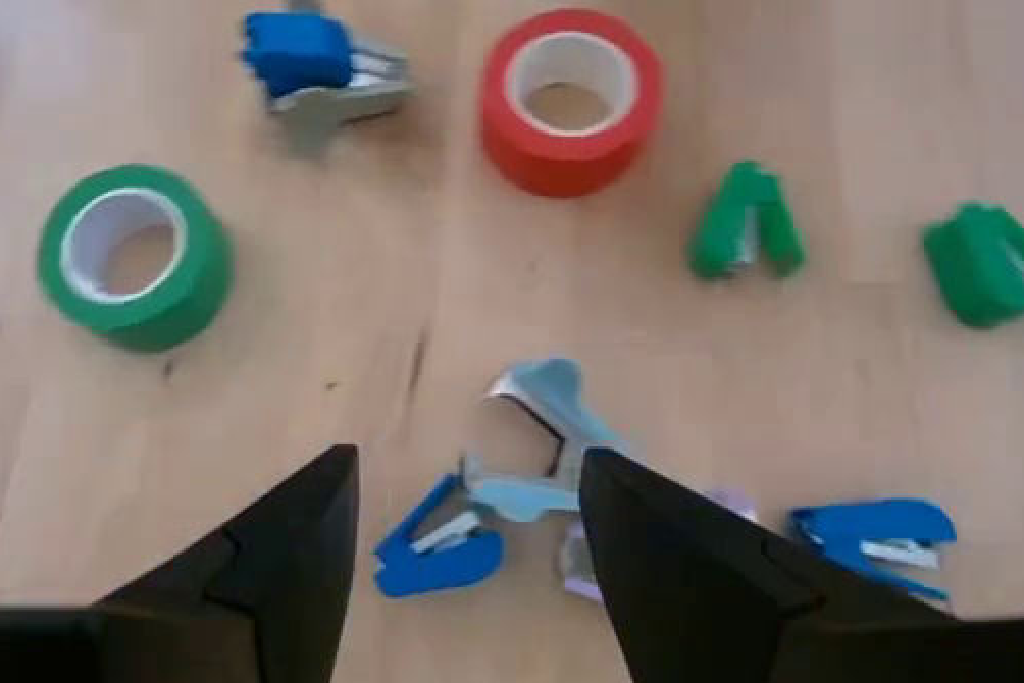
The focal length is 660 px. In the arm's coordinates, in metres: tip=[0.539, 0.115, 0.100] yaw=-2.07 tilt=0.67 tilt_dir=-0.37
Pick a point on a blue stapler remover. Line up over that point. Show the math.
Blue stapler remover: at (439, 541)
Spot straight below the gripper: (481, 523)
Gap right in the image: about -0.012 m
Gap up in the image: about -0.005 m
Image right, in the arm's axes = (cos(yaw), sin(yaw)) = (cos(-2.07), sin(-2.07)) = (-0.479, -0.878)
Image up, in the arm's axes = (-sin(yaw), cos(yaw)) = (0.878, -0.479)
Move = gap right * image right + gap up * image up = -0.012 * (-0.479, -0.878) + (-0.005) * (0.878, -0.479) = (0.001, 0.013) m
Goal = tip + move = (0.539, 0.115) + (0.001, 0.013) = (0.540, 0.128) m
Distance to move = sqrt(0.001^2 + 0.013^2) = 0.013 m
Lined up before the move (within 0.02 m)? 0.013 < 0.02, so yes
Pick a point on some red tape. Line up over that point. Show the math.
Red tape: at (570, 100)
Spot straight below the gripper: (481, 523)
Gap right in the image: about 0.037 m
Gap up in the image: about 0.156 m
Image right, in the arm's axes = (cos(yaw), sin(yaw)) = (cos(-2.07), sin(-2.07)) = (-0.479, -0.878)
Image up, in the arm's axes = (-sin(yaw), cos(yaw)) = (0.878, -0.479)
Move = gap right * image right + gap up * image up = 0.037 * (-0.479, -0.878) + 0.156 * (0.878, -0.479) = (0.119, -0.107) m
Goal = tip + move = (0.539, 0.115) + (0.119, -0.107) = (0.658, 0.008) m
Distance to move = sqrt(0.119^2 + (-0.107)^2) = 0.160 m
Lined up before the move (within 0.02 m)? 0.160 >= 0.02, so no
